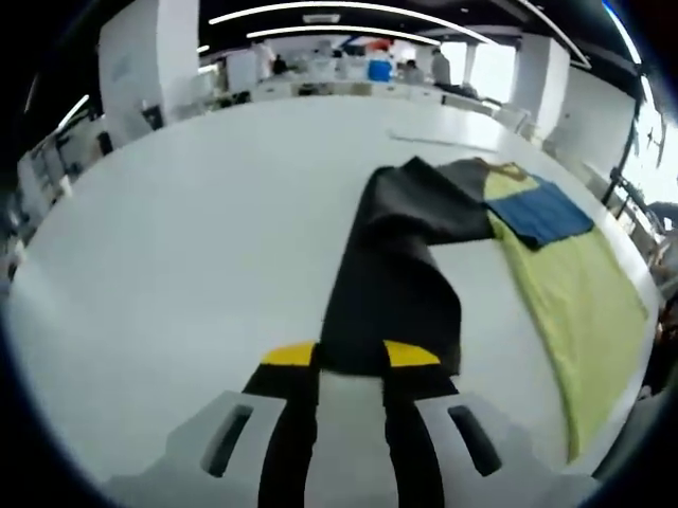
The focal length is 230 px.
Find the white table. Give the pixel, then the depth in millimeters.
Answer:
[180,243], 174 millimeters

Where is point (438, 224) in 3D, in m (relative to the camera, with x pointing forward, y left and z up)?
(0.188, -0.081, 0.021)

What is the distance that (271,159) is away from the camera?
298mm

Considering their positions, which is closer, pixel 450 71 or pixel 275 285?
pixel 275 285

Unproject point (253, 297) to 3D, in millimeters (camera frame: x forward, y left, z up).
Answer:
(142, 64, -34)

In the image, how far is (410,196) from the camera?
216 millimetres

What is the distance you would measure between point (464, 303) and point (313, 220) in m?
0.144

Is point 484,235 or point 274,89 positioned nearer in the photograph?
point 484,235

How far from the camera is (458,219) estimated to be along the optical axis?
0.203 metres

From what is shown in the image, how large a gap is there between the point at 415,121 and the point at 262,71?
407.7cm

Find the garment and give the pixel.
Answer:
(551, 286)

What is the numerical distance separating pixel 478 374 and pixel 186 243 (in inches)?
10.08

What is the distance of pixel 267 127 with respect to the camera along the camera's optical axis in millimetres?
426

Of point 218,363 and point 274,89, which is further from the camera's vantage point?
point 274,89

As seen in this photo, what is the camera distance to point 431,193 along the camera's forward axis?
0.750ft

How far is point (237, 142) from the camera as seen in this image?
363mm

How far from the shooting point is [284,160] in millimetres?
293

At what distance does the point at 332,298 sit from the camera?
14.3 cm

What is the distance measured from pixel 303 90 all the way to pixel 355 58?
7.354 ft
